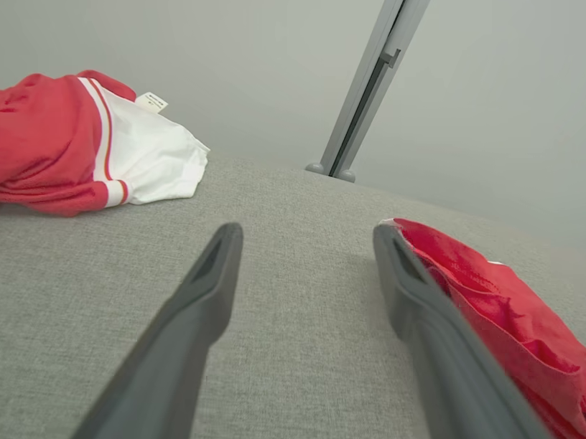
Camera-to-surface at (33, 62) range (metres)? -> 0.629 m
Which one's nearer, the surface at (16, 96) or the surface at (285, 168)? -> the surface at (16, 96)
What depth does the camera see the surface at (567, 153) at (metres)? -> 0.753 m
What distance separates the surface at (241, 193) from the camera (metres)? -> 0.357 m
